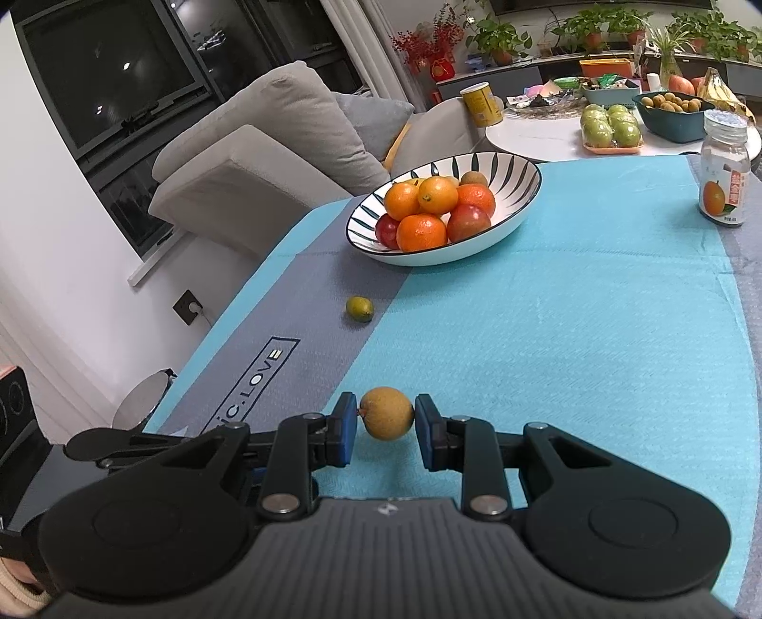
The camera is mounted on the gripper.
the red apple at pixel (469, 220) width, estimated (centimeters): 3.0
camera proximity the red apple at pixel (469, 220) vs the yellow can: red apple
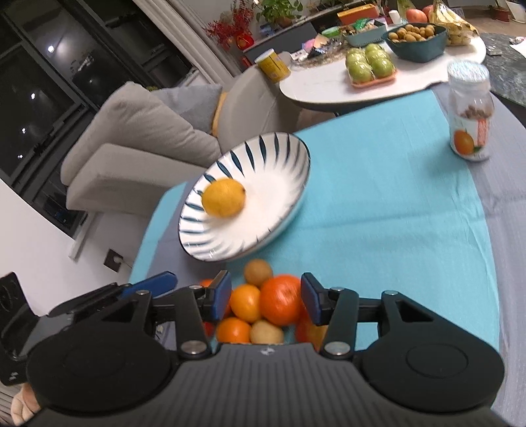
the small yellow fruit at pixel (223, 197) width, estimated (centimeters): 5.1
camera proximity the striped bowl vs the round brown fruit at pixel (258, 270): round brown fruit
